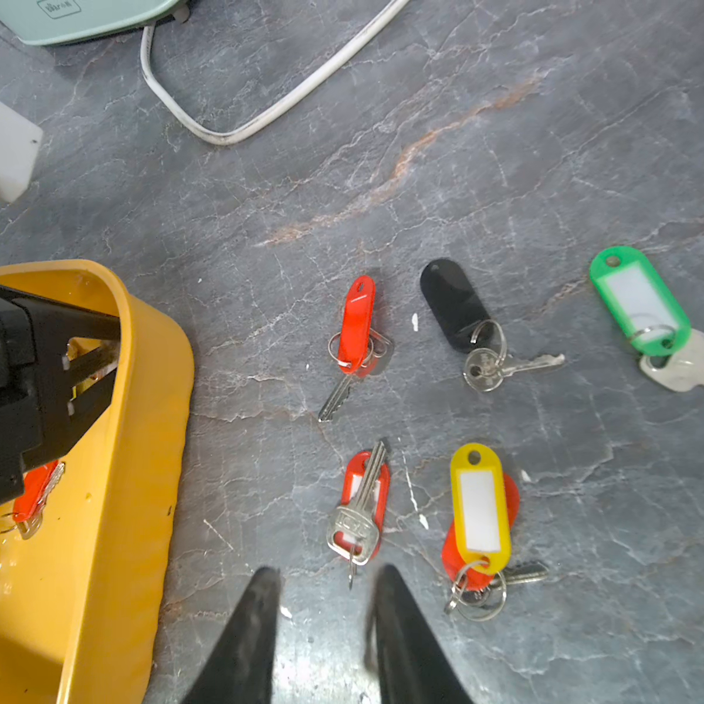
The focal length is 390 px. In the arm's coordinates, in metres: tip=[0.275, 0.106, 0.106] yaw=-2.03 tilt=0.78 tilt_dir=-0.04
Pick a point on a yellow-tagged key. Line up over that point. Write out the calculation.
Yellow-tagged key: pixel (476, 465)
Spot straight below the gripper: (408, 514)
Gap right in the image ~ 0.032 m
Gap up in the image ~ 0.021 m
Image right, in the arm's axes = (cos(yaw), sin(yaw)) = (cos(-2.03), sin(-2.03)) = (-0.443, -0.896)
Image up, in the arm's axes = (-sin(yaw), cos(yaw)) = (0.896, -0.443)
Move = gap right * image right + gap up * image up = 0.032 * (-0.443, -0.896) + 0.021 * (0.896, -0.443) = (0.005, -0.038) m
New position = tip + move = (0.275, 0.106) + (0.005, -0.038) = (0.280, 0.068) m
Length of the move = sqrt(0.005**2 + (-0.038)**2) = 0.038 m
Already lined up (within 0.02 m)? 0.038 >= 0.02, so no
